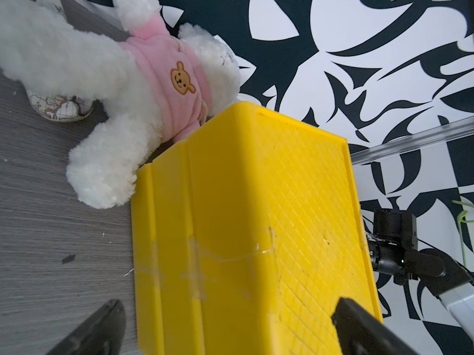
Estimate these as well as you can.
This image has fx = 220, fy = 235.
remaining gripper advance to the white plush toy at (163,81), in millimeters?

240 mm along the approach axis.

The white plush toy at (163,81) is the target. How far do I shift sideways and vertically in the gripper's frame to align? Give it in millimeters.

Go 77 mm left and 72 mm up.

